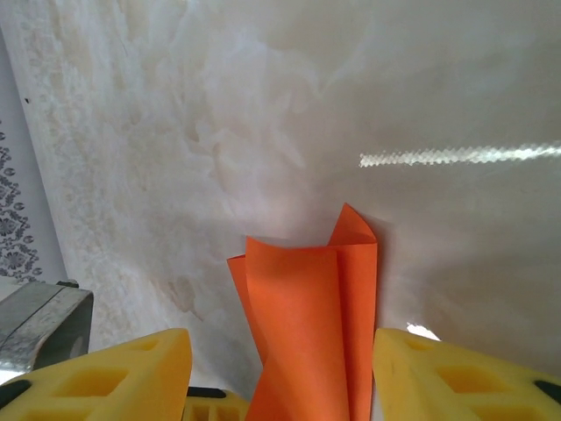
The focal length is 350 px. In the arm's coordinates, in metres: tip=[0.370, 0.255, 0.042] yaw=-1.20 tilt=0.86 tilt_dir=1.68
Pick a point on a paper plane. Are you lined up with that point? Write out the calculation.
Paper plane: at (307, 324)
Spot straight below the gripper: (338, 314)
Gap right in the picture ≈ -0.008 m
Gap up in the picture ≈ -0.006 m
Picture right, in the arm's axes = (cos(yaw), sin(yaw)) = (cos(-1.20), sin(-1.20)) = (0.362, -0.932)
Picture up, in the arm's axes = (-sin(yaw), cos(yaw)) = (0.932, 0.362)
Move = gap right × picture right + gap up × picture up = -0.008 × (0.362, -0.932) + (-0.006) × (0.932, 0.362) = (-0.008, 0.005) m
Target = tip + move = (0.370, 0.255) + (-0.008, 0.005) = (0.362, 0.260) m
Length of the move = √((-0.008)² + 0.005²) = 0.009 m
Lined up (within 0.02 m)? 0.009 < 0.02, so yes
